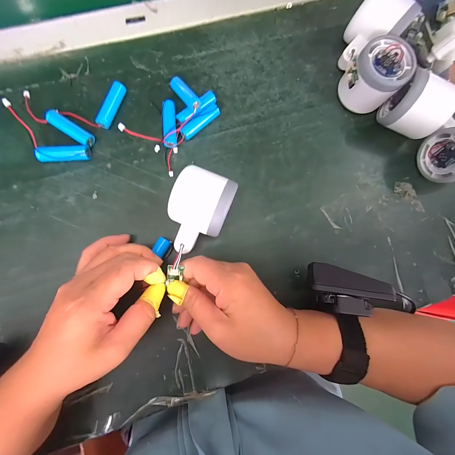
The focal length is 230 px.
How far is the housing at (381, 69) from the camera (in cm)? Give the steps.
Opposite edges: (343, 106), (407, 42)
Physical size: about 10.4 cm
Apparent size = sqrt((407 - 343)^2 + (106 - 42)^2) = 91 px
Depth = focal length * physical size / apparent size = 230 * 10.4 / 91 = 26.3 cm
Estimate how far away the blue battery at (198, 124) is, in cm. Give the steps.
Opposite edges: (183, 135), (218, 107)
Physical size: about 5.2 cm
Apparent size = sqrt((218 - 183)^2 + (135 - 107)^2) = 45 px
Depth = focal length * physical size / apparent size = 230 * 5.2 / 45 = 26.6 cm
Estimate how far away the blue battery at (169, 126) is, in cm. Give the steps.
Opposite edges: (167, 99), (170, 148)
Physical size: about 5.6 cm
Apparent size = sqrt((170 - 167)^2 + (148 - 99)^2) = 49 px
Depth = focal length * physical size / apparent size = 230 * 5.6 / 49 = 26.3 cm
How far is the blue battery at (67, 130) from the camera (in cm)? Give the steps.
Opposite edges: (46, 112), (93, 144)
Physical size: about 6.2 cm
Apparent size = sqrt((93 - 46)^2 + (144 - 112)^2) = 57 px
Depth = focal length * physical size / apparent size = 230 * 6.2 / 57 = 25.0 cm
